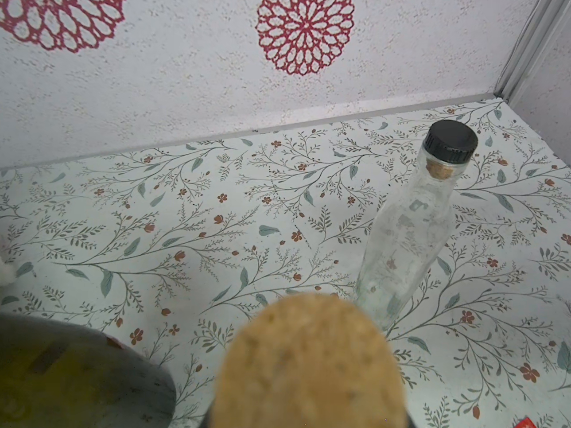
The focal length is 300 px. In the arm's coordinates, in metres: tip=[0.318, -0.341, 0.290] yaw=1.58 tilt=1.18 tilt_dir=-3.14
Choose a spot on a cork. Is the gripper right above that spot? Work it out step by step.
Cork: pixel (272, 409)
Going straight down, the gripper lands at: (306, 425)
Offset right in the picture ≈ -0.008 m
Offset up in the picture ≈ -0.016 m, after correcting for the viewing angle (in raw pixels, the point is above the landing spot)
Picture right, in the arm's axes = (cos(yaw), sin(yaw)) = (cos(1.58), sin(1.58)) = (-0.009, 1.000)
Picture up, in the arm's axes = (-sin(yaw), cos(yaw)) = (-1.000, -0.009)
Move = offset right × picture right + offset up × picture up = -0.008 × (-0.009, 1.000) + (-0.016) × (-1.000, -0.009) = (0.016, -0.008) m
New position = tip + move = (0.318, -0.341) + (0.016, -0.008) = (0.334, -0.349) m
Length of the move = √(0.016² + (-0.008)²) = 0.018 m
Lined up (within 0.02 m)? 0.018 < 0.02, so yes
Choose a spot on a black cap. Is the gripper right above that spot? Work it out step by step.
Black cap: pixel (452, 140)
Going straight down, the gripper lands at: (306, 425)
Offset right in the picture ≈ 0.091 m
Offset up in the picture ≈ 0.120 m
Picture right, in the arm's axes = (cos(yaw), sin(yaw)) = (cos(1.58), sin(1.58)) = (-0.009, 1.000)
Picture up, in the arm's axes = (-sin(yaw), cos(yaw)) = (-1.000, -0.009)
Move = offset right × picture right + offset up × picture up = 0.091 × (-0.009, 1.000) + 0.120 × (-1.000, -0.009) = (-0.121, 0.090) m
New position = tip + move = (0.318, -0.341) + (-0.121, 0.090) = (0.197, -0.251) m
Length of the move = √((-0.121)² + 0.090²) = 0.151 m
Lined up (within 0.02 m)? 0.151 ≥ 0.02, so no
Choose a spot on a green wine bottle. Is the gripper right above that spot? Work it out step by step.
Green wine bottle: pixel (38, 385)
Going straight down, the gripper lands at: (306, 425)
Offset right in the picture ≈ -0.156 m
Offset up in the picture ≈ 0.005 m
Picture right, in the arm's axes = (cos(yaw), sin(yaw)) = (cos(1.58), sin(1.58)) = (-0.009, 1.000)
Picture up, in the arm's axes = (-sin(yaw), cos(yaw)) = (-1.000, -0.009)
Move = offset right × picture right + offset up × picture up = -0.156 × (-0.009, 1.000) + 0.005 × (-1.000, -0.009) = (-0.004, -0.156) m
New position = tip + move = (0.318, -0.341) + (-0.004, -0.156) = (0.314, -0.497) m
Length of the move = √((-0.004)² + (-0.156)²) = 0.156 m
Lined up (within 0.02 m)? 0.156 ≥ 0.02, so no
